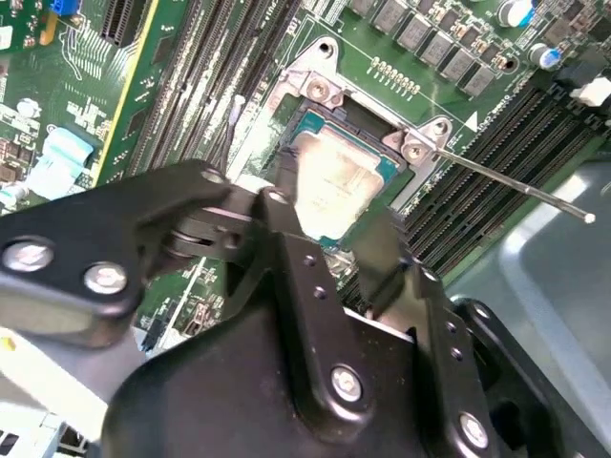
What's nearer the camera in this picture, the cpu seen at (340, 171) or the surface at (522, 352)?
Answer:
the surface at (522, 352)
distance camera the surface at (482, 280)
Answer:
18.4 cm
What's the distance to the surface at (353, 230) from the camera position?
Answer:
18.0 cm
